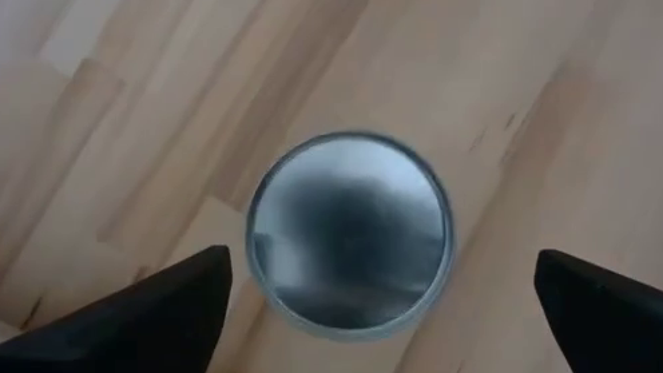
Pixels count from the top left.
[request] Of the point at (87, 182) and the point at (167, 358), is the latter farther from the camera? Return a boolean.
[reply] false
[request] What's the depth of the point at (234, 170) in this frame? Use meters. Round it.
[reply] 0.24 m
[request] What's the range from the camera to the point at (51, 317)? Use meters. Round it.
[reply] 0.23 m
